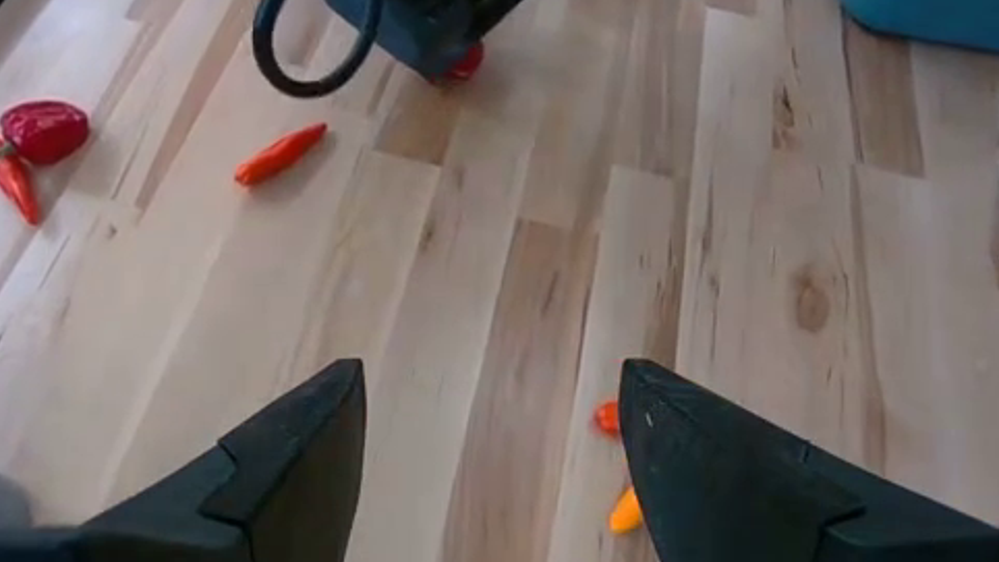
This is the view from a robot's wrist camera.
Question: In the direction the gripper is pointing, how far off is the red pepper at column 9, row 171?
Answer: 22.3 centimeters

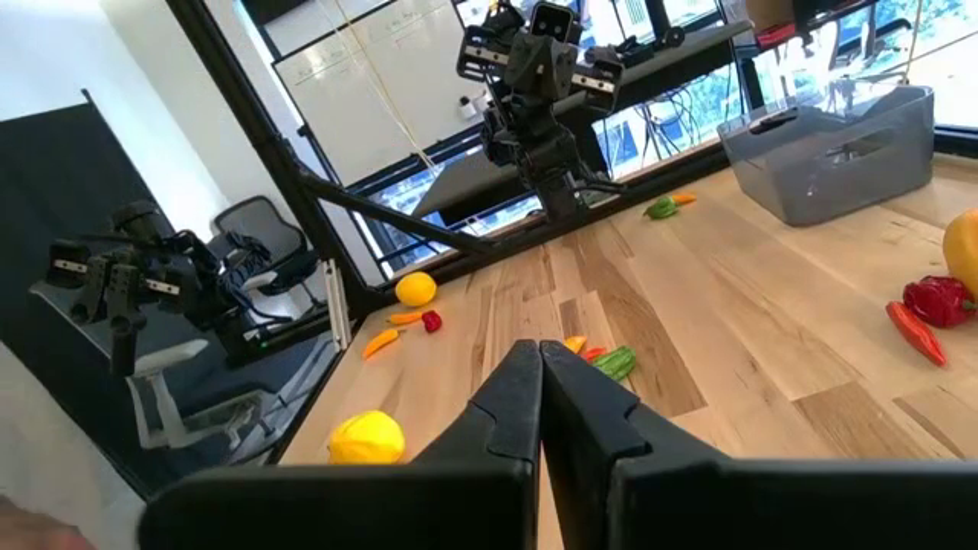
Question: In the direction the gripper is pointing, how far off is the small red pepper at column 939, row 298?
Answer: 18.0 centimeters

